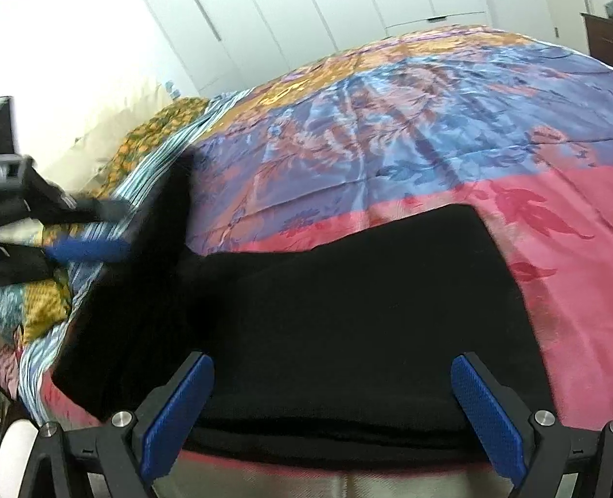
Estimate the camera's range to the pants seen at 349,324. roughly 16.7 centimetres
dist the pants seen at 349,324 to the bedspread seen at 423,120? roughly 34.3 centimetres
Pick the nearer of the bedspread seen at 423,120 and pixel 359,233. pixel 359,233
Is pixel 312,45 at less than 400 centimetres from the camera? yes
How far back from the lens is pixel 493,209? roughly 21.4 centimetres
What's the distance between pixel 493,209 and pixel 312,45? roughly 219.0 centimetres
